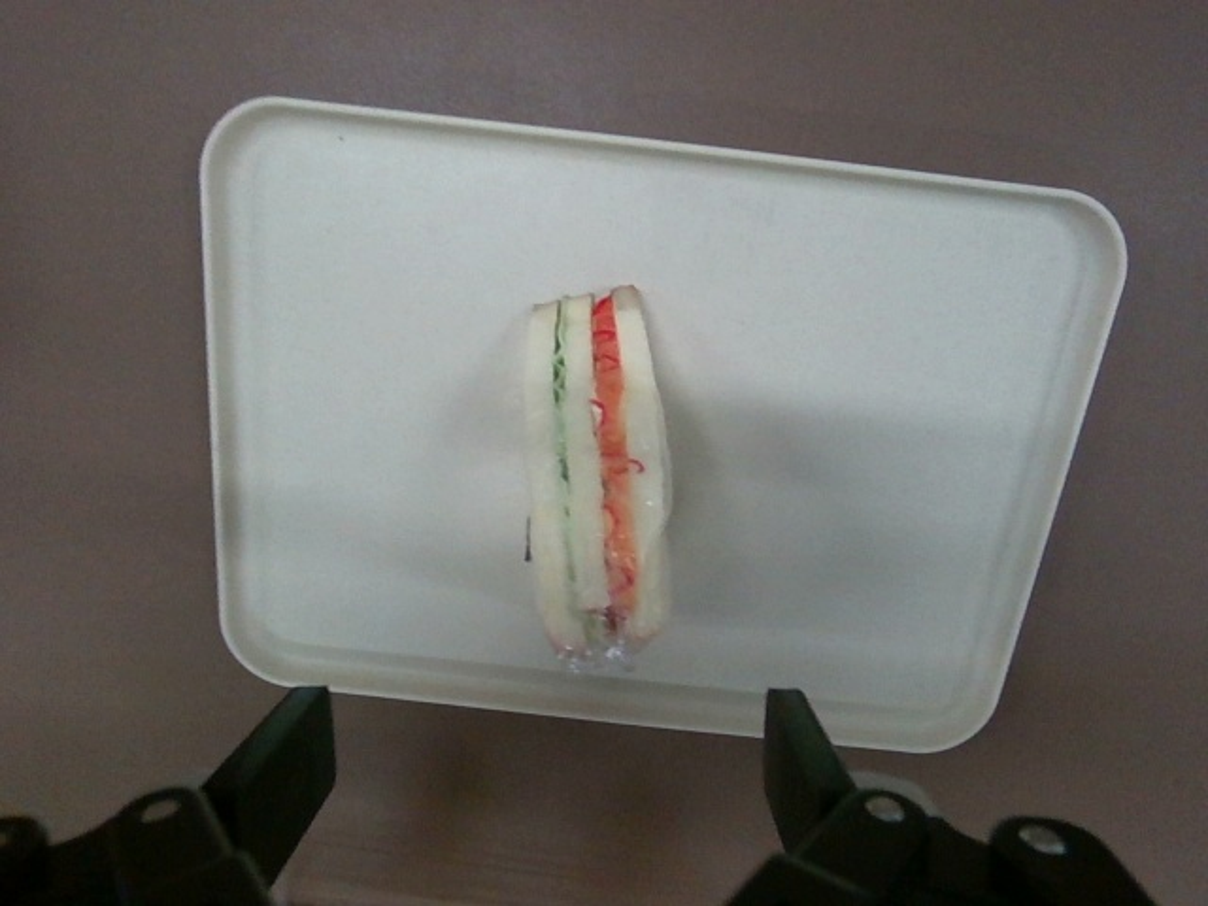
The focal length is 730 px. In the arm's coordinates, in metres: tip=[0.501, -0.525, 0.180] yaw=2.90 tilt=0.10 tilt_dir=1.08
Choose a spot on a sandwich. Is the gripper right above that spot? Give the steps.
Sandwich: at (599, 478)
Going straight down, the gripper lands at: (580, 534)
Gap right in the image ≈ 0.007 m
Gap up in the image ≈ 0.018 m
Image right, in the arm's axes = (cos(yaw), sin(yaw)) = (cos(2.90), sin(2.90)) = (-0.971, 0.239)
Image up, in the arm's axes = (-sin(yaw), cos(yaw)) = (-0.239, -0.971)
Move = gap right × image right + gap up × image up = 0.007 × (-0.971, 0.239) + 0.018 × (-0.239, -0.971) = (-0.011, -0.016) m
Goal = tip + move = (0.501, -0.525) + (-0.011, -0.016) = (0.490, -0.541) m
Distance to move = √((-0.011)² + (-0.016)²) = 0.019 m
Lined up (within 0.02 m)? 0.019 < 0.02, so yes
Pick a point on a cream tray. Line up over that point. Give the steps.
Cream tray: at (888, 378)
Going straight down, the gripper lands at: (580, 534)
Gap right in the image ≈ 0.132 m
Gap up in the image ≈ 0.044 m
Image right, in the arm's axes = (cos(yaw), sin(yaw)) = (cos(2.90), sin(2.90)) = (-0.971, 0.239)
Image up, in the arm's axes = (-sin(yaw), cos(yaw)) = (-0.239, -0.971)
Move = gap right × image right + gap up × image up = 0.132 × (-0.971, 0.239) + 0.044 × (-0.239, -0.971) = (-0.139, -0.011) m
Goal = tip + move = (0.501, -0.525) + (-0.139, -0.011) = (0.362, -0.536) m
Distance to move = √((-0.139)² + (-0.011)²) = 0.139 m
Lined up to begin with (within 0.02 m)? 0.139 ≥ 0.02, so no
